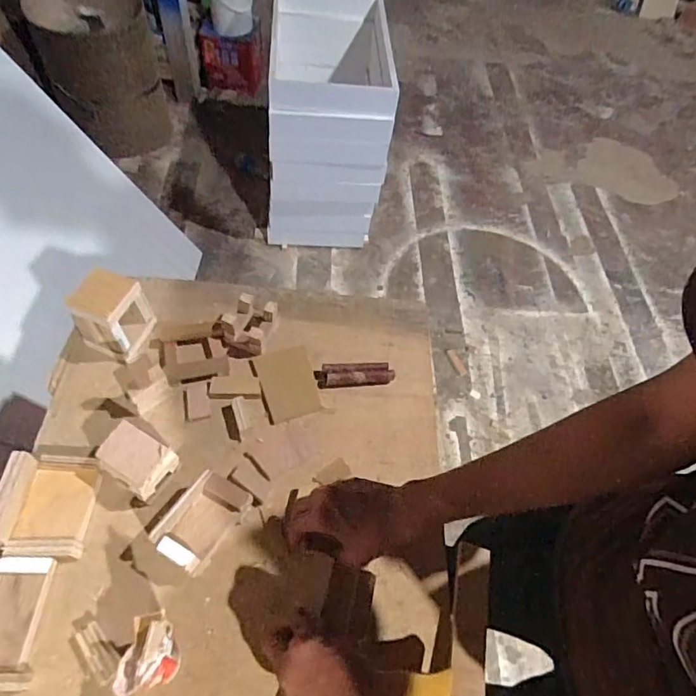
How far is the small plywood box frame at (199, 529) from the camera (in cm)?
58.1
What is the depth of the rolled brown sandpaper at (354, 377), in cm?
72.9
